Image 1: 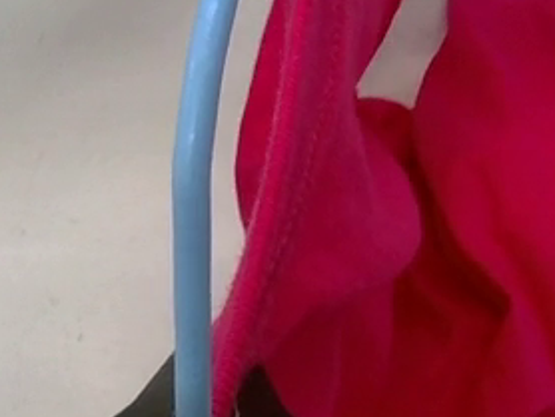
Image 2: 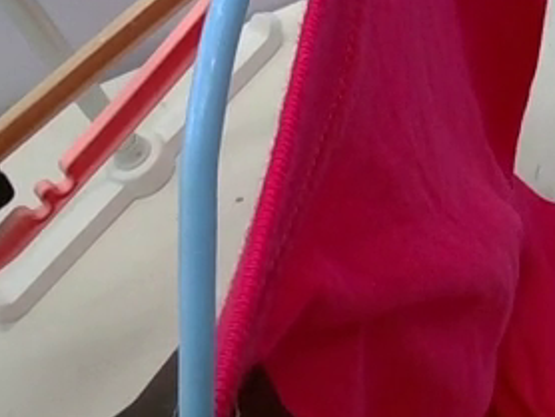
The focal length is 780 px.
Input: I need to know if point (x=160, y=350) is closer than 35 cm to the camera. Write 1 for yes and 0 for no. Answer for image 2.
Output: 0
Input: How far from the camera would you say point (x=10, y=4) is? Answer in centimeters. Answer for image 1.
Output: Looks like 59.8 cm.
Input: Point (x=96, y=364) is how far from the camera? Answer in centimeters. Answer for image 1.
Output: Roughly 45.3 cm from the viewpoint.
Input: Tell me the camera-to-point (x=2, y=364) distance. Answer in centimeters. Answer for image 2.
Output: 64.1 cm from the camera.
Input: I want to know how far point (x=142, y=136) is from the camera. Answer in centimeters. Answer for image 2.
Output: 69.6 cm or so.
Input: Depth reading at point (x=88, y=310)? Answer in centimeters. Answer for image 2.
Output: 64.2 cm or so.
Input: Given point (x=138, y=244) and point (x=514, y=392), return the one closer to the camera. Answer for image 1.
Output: Point (x=514, y=392) is closer.
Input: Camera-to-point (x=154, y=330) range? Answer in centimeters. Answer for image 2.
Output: It's roughly 60.7 cm from the lens.
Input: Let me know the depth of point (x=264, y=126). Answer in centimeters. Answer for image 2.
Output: Its depth is about 69.6 cm.
